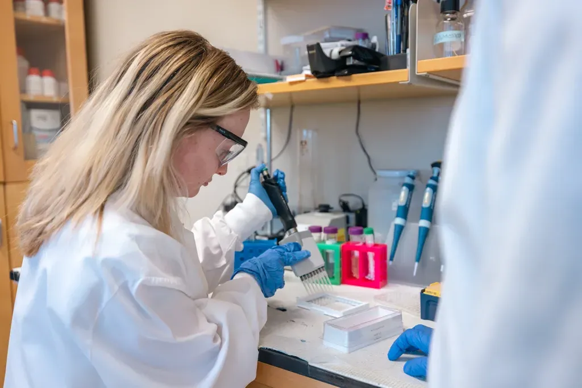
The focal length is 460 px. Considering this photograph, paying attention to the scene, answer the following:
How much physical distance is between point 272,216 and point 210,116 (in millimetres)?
484

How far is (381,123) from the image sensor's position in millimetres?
1628

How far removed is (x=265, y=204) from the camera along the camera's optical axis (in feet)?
4.15

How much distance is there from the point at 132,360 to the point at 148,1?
72.1 inches

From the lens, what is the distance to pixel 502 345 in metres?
0.28

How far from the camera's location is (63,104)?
6.84ft

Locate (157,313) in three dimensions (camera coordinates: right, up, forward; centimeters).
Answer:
(-21, -19, 73)

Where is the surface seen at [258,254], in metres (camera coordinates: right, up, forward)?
(-0.09, -0.17, 1.27)

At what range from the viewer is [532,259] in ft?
0.87

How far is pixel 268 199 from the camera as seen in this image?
127 centimetres

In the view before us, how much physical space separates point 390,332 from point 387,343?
4 cm

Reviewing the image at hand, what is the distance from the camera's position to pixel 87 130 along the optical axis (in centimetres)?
85

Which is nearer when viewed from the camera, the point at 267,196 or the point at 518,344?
the point at 518,344

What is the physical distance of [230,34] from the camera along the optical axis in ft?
6.40

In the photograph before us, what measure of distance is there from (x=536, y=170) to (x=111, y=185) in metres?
0.69

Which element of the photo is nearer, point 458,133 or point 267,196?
point 458,133

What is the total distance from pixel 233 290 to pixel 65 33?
1670 millimetres

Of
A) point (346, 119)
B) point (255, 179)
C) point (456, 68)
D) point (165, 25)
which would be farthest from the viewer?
point (165, 25)

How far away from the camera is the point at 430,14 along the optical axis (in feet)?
3.98

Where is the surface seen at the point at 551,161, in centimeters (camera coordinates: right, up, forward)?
(15, 2, 26)

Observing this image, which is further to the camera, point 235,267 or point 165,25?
point 165,25

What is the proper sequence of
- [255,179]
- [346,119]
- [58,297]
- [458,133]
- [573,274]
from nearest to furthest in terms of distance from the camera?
[573,274] < [458,133] < [58,297] < [255,179] < [346,119]

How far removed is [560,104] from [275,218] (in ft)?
5.10
